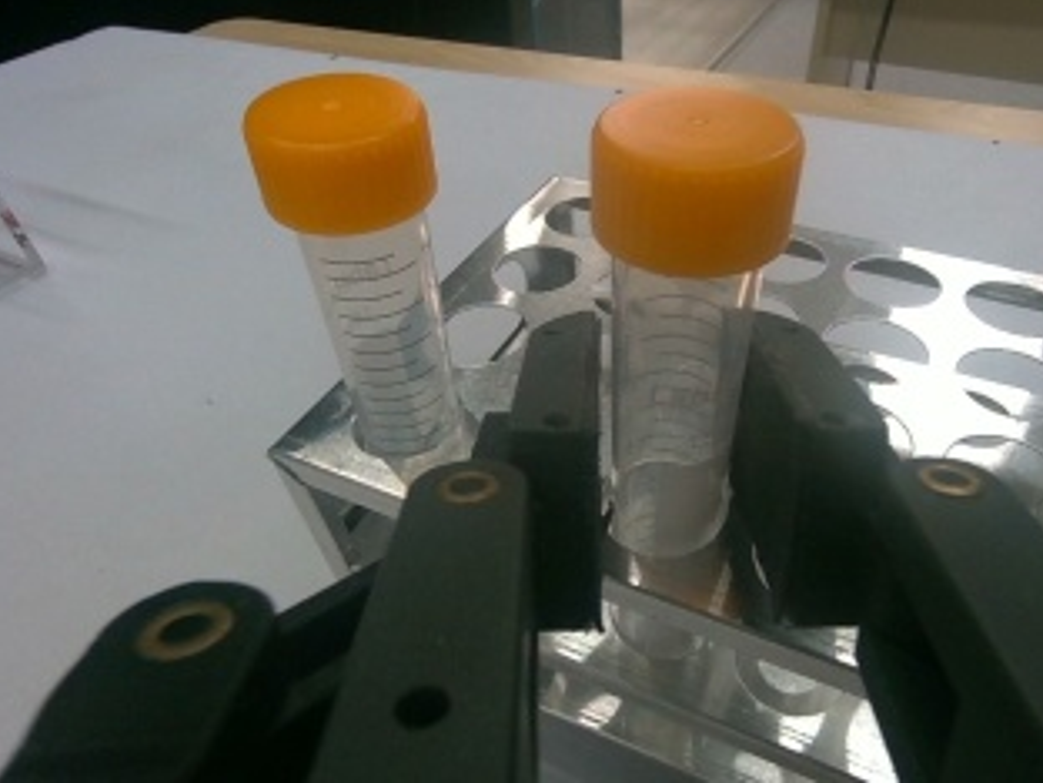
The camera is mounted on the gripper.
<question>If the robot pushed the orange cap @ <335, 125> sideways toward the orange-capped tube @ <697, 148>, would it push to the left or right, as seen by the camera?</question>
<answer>right</answer>
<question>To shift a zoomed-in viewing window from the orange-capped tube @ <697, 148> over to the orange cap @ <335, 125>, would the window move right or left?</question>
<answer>left</answer>
